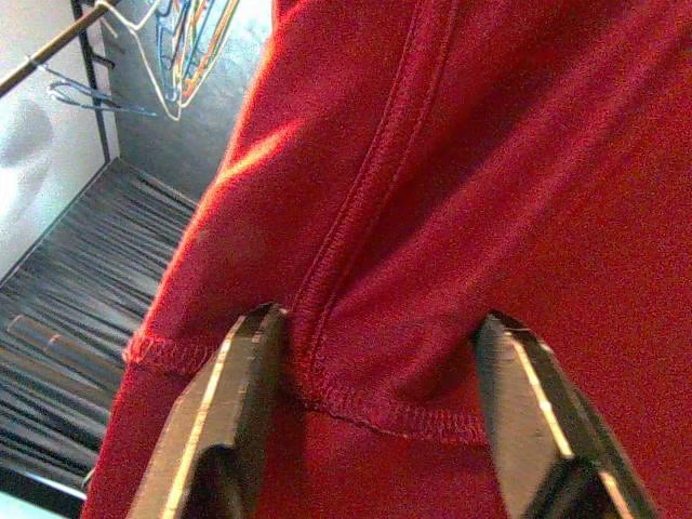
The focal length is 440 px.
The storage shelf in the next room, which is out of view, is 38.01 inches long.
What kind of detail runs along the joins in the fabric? Stitched seams
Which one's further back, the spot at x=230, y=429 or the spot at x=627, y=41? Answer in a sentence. The spot at x=627, y=41 is deeper.
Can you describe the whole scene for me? A piece of red fabric with stitched seams fills most of the view, with the two gripper fingers in front of it at the bottom. Behind it on the left are some thin, colorful hangers on a rod, a gray surface and a dark ridged area.
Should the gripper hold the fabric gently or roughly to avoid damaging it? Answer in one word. Gently
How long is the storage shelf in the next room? 38.01 inches
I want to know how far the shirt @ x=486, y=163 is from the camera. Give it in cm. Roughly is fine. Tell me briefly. Approximately 10cm.
